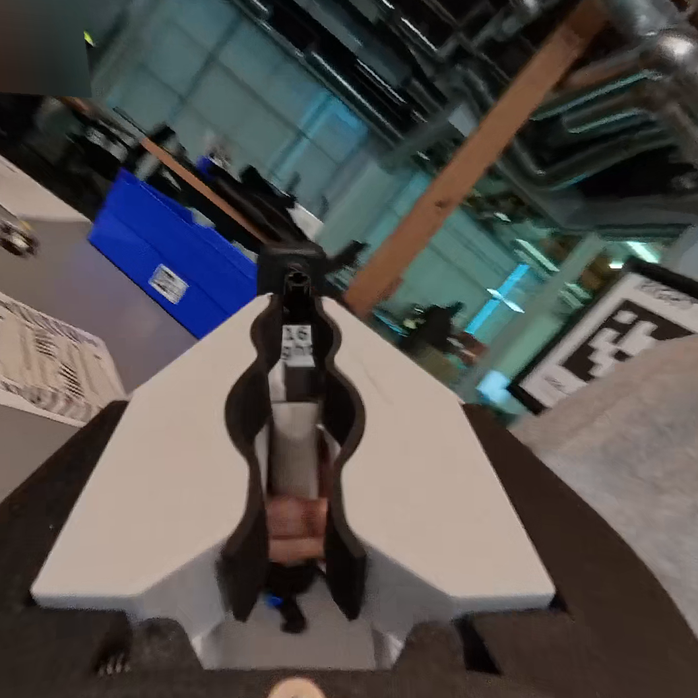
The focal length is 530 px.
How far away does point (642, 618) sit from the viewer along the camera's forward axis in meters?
0.065

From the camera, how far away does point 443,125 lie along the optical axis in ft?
15.053

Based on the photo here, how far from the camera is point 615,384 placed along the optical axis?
40.3 centimetres

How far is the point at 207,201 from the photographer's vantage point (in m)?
1.807

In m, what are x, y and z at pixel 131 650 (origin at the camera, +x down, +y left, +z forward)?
(0.034, 0.025, 0.058)

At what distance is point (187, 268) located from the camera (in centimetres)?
63.5

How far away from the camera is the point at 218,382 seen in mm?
97

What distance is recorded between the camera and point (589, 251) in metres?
4.242

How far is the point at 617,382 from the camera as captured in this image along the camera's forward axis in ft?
1.330

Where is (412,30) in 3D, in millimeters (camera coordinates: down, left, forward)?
(-2572, -479, 4350)

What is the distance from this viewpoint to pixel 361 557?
2.78 inches

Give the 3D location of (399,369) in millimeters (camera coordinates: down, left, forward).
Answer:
(4, -9, 105)
